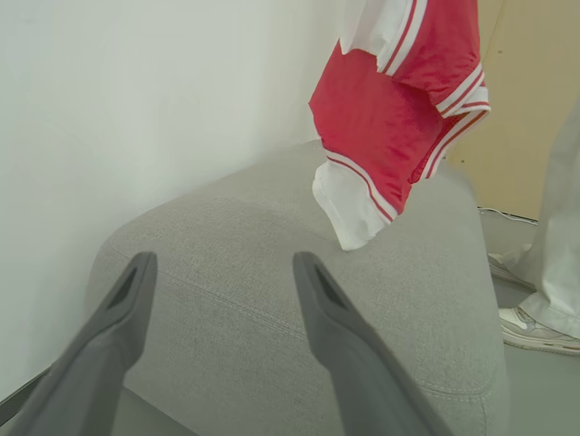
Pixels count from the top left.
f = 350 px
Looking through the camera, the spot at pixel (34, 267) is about forty-eight centimetres away.
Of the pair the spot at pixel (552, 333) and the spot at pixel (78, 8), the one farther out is the spot at pixel (552, 333).
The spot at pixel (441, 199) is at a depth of seventy-eight centimetres.
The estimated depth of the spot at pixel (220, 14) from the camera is seventy-one centimetres.
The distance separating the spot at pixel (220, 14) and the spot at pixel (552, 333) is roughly one hundred ten centimetres.
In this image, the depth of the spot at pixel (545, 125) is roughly one hundred seventy-six centimetres.
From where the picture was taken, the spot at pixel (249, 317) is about thirty-nine centimetres away.
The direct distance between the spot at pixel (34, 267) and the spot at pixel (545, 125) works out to two hundred nine centimetres.
